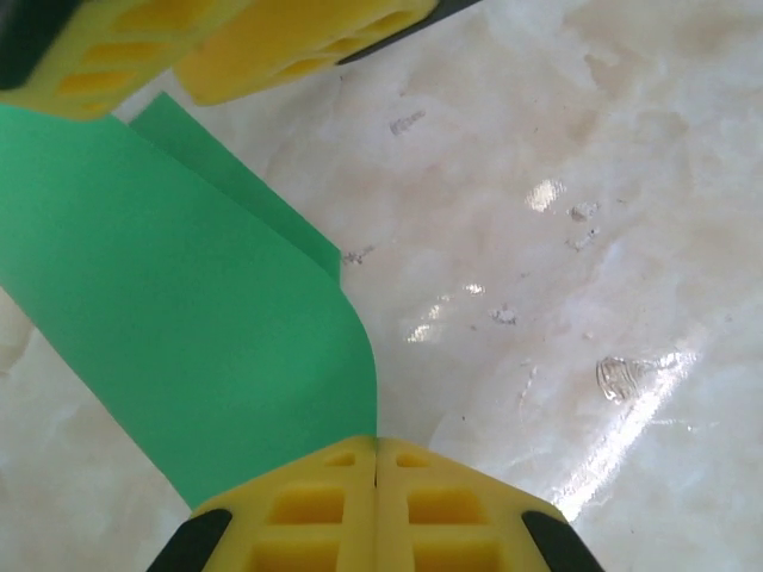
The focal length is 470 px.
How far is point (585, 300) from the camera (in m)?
0.158
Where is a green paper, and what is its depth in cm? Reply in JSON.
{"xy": [216, 340], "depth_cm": 16.3}
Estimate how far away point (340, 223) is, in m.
0.168
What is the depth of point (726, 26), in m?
0.172
